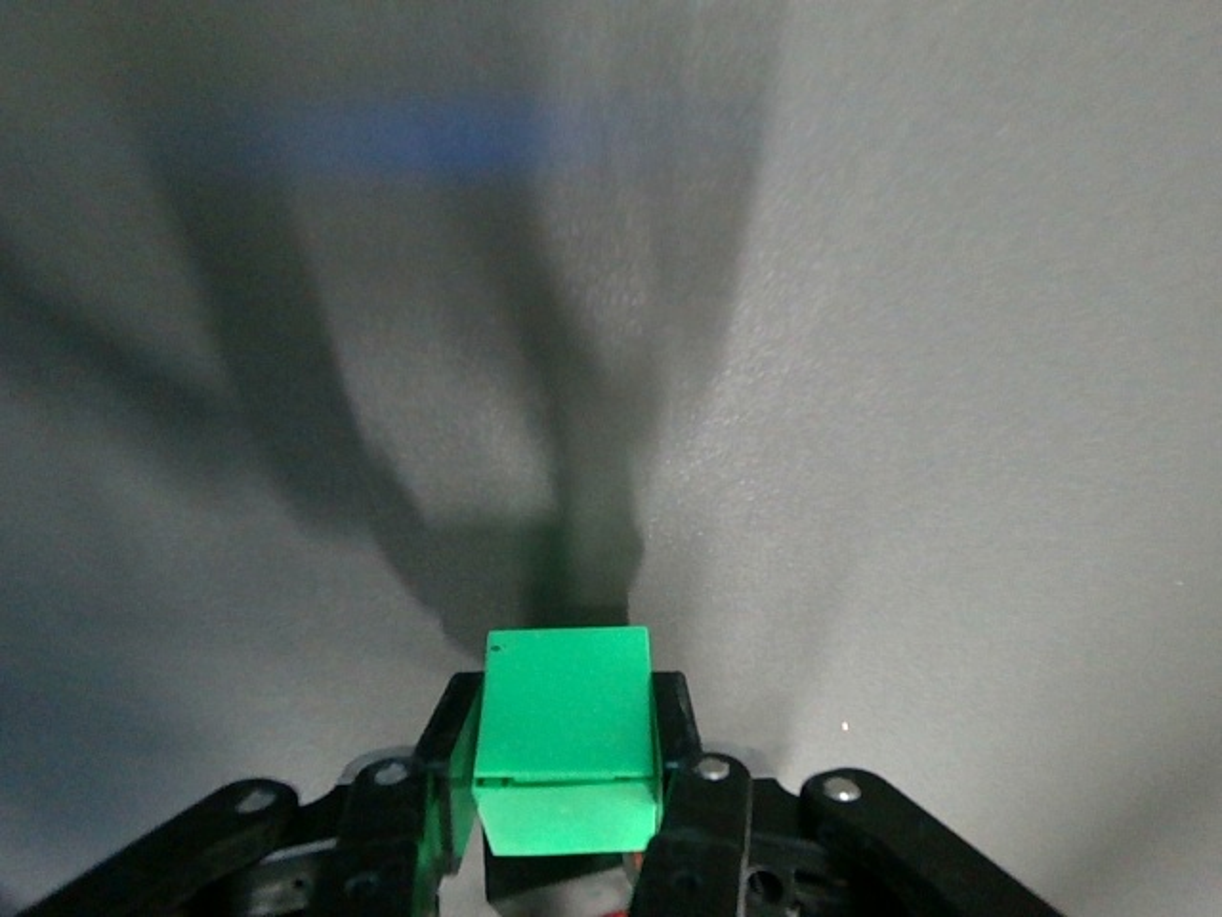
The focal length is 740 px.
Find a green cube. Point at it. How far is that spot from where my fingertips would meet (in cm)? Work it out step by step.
Where the fingertips would meet: pixel (570, 746), depth ≈ 16.4 cm
Green cube: pixel (566, 755), depth ≈ 13.1 cm
Forward = object depth − fingertip depth = 13.1 − 16.4 = -3.3 cm
Right of the fingertips ≈ 0.1 cm
Down from the fingertips ≈ -1.1 cm
Distance = √(forward² + right² + down²) = √((-3.3)² + 0.1² + (-1.1)²) = 3.5 cm
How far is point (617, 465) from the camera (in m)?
0.15
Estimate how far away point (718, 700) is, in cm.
20.7
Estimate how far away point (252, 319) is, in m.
0.12
